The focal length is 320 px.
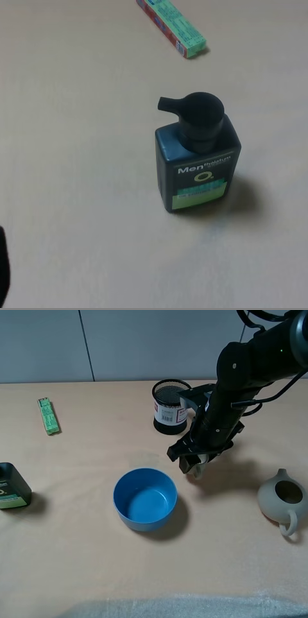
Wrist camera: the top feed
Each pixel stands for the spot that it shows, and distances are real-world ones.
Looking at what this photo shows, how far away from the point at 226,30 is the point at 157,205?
12.42 inches

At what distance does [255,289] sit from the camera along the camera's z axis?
289mm

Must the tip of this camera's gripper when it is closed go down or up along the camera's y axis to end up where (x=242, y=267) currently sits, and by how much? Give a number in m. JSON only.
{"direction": "down", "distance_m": 0.072}

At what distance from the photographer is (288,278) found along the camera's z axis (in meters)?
0.291

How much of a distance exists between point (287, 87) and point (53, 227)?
13.37 inches

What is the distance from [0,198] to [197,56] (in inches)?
12.97

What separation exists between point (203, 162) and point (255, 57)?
0.262 metres

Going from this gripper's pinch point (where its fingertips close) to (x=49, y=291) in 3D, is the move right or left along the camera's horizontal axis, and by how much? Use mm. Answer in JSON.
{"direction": "left", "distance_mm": 104}

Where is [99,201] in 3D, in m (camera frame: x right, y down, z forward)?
(-0.061, 0.053, 0.354)

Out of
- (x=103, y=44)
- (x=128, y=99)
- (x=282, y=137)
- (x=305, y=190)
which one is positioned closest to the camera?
(x=305, y=190)

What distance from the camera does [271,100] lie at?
412mm

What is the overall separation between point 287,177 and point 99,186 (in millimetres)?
208

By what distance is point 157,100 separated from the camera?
42.9cm

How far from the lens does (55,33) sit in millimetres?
530

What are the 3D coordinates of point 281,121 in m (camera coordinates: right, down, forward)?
(0.157, -0.040, 0.392)

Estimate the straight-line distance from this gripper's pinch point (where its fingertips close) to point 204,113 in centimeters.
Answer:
16.2

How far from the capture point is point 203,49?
47.6 cm

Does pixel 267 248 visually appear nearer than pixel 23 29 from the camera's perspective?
Yes

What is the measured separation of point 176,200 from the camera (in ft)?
1.037

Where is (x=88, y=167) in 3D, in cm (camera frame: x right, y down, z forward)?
(-7.8, 1.7, 38.0)

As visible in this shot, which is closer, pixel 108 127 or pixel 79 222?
pixel 79 222

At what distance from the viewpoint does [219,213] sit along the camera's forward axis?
33.3 centimetres

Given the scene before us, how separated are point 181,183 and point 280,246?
0.372 ft

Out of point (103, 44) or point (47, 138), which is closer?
point (47, 138)

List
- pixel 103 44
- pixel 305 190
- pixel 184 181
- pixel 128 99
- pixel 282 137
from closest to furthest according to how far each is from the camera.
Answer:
1. pixel 184 181
2. pixel 305 190
3. pixel 282 137
4. pixel 128 99
5. pixel 103 44

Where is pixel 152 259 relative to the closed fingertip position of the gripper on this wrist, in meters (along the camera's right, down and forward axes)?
(-0.006, 0.070, 0.211)

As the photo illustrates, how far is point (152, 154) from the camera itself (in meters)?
0.383
